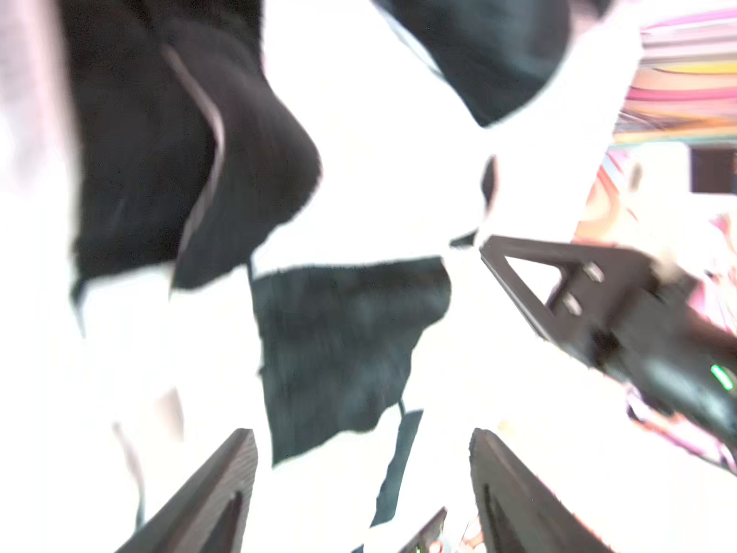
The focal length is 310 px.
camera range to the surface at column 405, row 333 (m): 0.25
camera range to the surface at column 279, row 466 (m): 0.21
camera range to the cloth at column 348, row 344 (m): 0.21
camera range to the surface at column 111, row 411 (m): 0.13
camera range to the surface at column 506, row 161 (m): 0.28
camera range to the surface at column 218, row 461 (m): 0.08
